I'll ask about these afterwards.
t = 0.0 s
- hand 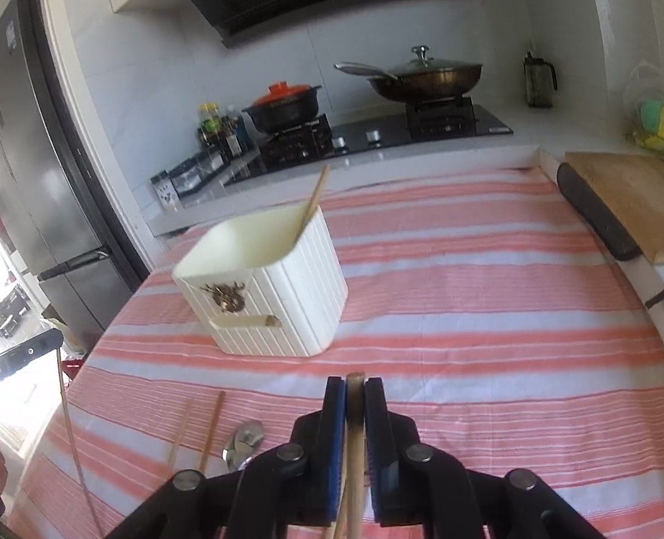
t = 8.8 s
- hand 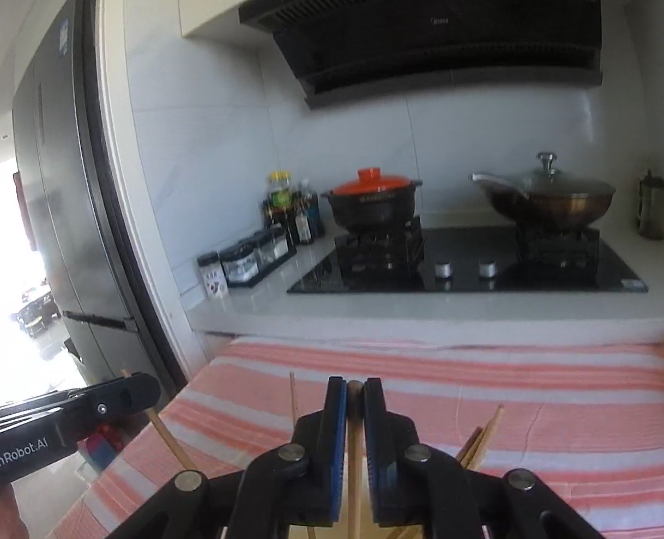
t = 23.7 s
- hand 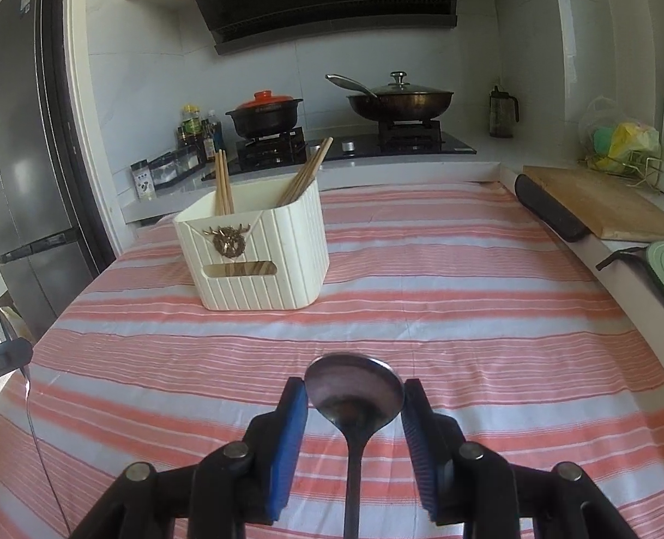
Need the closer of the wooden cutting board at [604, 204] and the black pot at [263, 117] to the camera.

wooden cutting board

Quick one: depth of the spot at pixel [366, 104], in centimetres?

85.5

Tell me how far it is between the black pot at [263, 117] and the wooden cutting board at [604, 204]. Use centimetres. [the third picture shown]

89.3

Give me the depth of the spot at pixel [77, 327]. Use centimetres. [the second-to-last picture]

109.5

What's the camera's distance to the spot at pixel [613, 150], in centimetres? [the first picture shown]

46.3

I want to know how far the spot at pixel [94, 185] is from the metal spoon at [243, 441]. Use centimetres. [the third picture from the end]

84.4

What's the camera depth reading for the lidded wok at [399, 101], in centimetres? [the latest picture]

80.3

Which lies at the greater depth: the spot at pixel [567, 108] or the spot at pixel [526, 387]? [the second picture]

spot at pixel [567, 108]

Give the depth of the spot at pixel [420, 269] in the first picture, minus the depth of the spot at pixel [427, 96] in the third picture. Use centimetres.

-38.6

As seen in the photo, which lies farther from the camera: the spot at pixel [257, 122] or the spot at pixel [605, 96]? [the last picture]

spot at pixel [257, 122]

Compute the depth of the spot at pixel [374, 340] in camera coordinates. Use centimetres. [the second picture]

56.1

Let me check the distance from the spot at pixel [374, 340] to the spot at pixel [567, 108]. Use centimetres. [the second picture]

86.7

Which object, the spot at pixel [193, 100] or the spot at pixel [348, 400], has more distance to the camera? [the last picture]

spot at pixel [193, 100]

